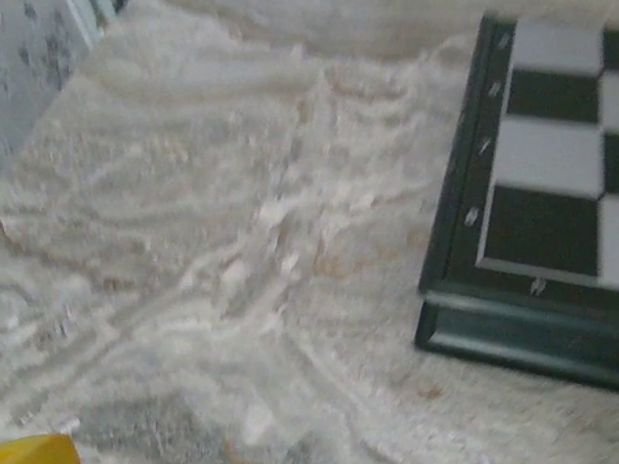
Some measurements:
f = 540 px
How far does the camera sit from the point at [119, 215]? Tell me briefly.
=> Maybe 0.279 m.
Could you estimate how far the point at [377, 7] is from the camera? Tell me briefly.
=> The depth is 0.384 m.
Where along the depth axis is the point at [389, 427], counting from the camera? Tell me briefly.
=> Looks like 0.191 m.
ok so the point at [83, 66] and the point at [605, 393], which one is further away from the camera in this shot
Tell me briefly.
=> The point at [83, 66] is more distant.
